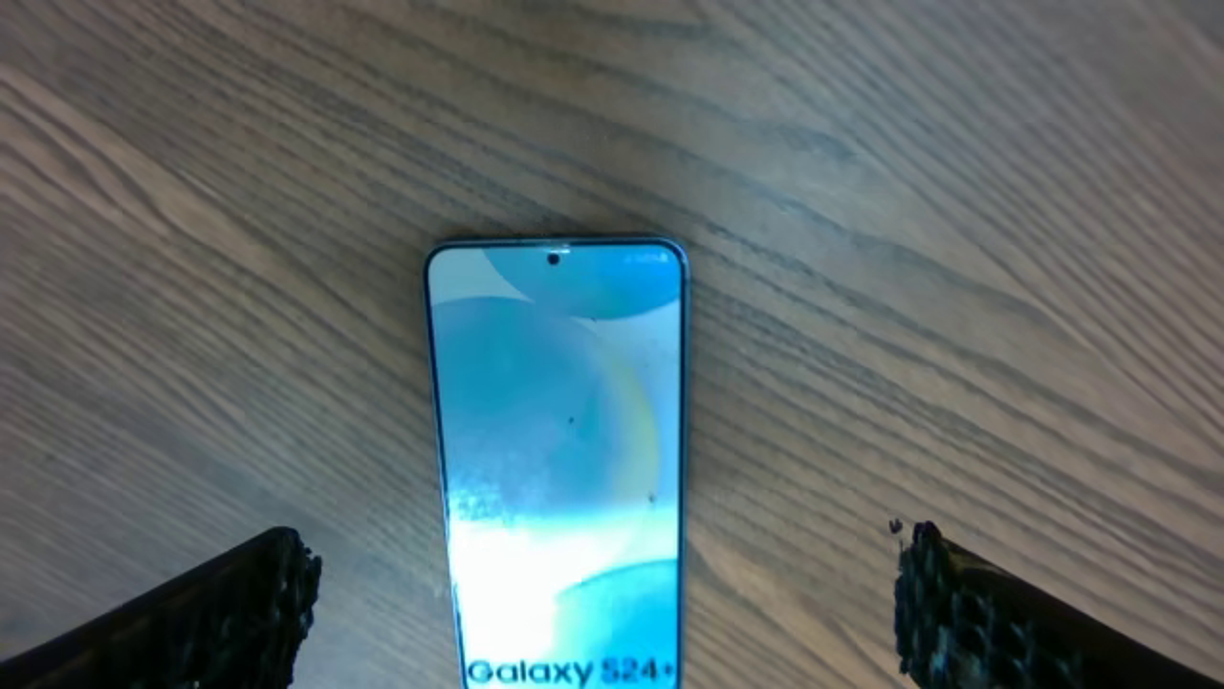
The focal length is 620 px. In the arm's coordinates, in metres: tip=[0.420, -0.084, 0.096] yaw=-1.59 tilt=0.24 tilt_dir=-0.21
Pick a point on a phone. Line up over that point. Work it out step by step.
Phone: at (559, 312)
Going straight down, the gripper lands at: (596, 392)
Offset right in the image ≈ -0.010 m
Offset up in the image ≈ 0.024 m
Image right, in the arm's axes = (cos(yaw), sin(yaw)) = (cos(-1.59), sin(-1.59)) = (-0.019, -1.000)
Image up, in the arm's axes = (-sin(yaw), cos(yaw)) = (1.000, -0.019)
Move = offset right × image right + offset up × image up = -0.010 × (-0.019, -1.000) + 0.024 × (1.000, -0.019) = (0.024, 0.010) m
Goal = tip + move = (0.420, -0.084) + (0.024, 0.010) = (0.444, -0.074) m
Distance to move = √(0.024² + 0.010²) = 0.026 m
Lined up already (within 0.02 m)? 0.026 ≥ 0.02, so no
